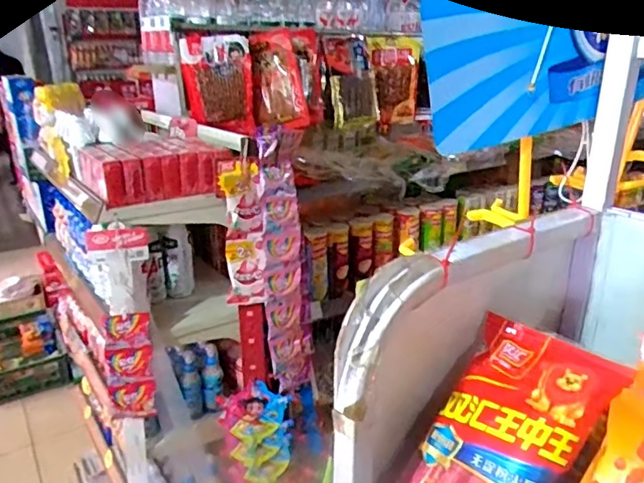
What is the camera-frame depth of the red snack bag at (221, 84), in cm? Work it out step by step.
Edges: (221, 34), (221, 129)
Physical size across the line of sight: about 22.8 cm
Apparent size = 129 - 34 = 95 px
Focal length: about 530 px
Distance = focal length * physical size / apparent size = 530 * 22.8 / 95 = 127.2 cm
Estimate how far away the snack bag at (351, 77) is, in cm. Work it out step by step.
Edges: (346, 37), (356, 129)
Physical size across the line of sight: about 25.8 cm
Apparent size = sqrt((356 - 346)^2 + (129 - 37)^2) = 93 px
Distance = focal length * physical size / apparent size = 530 * 25.8 / 93 = 147.0 cm
